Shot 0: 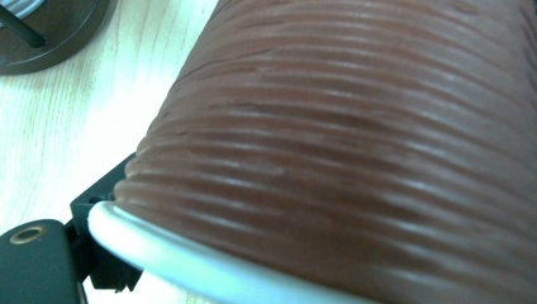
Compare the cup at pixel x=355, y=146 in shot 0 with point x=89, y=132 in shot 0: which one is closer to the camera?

The cup at pixel x=355, y=146 in shot 0, by the look of it.

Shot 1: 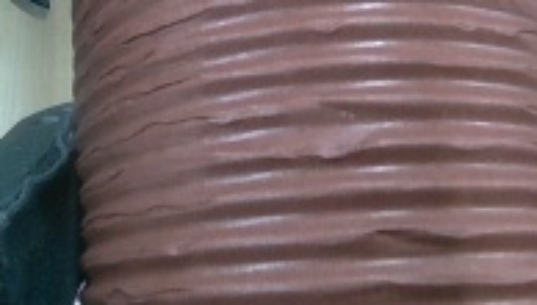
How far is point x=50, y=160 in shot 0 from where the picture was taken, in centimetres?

14.6 centimetres, roughly.

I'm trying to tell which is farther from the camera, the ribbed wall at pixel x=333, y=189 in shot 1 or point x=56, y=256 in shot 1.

Point x=56, y=256 in shot 1 is farther.

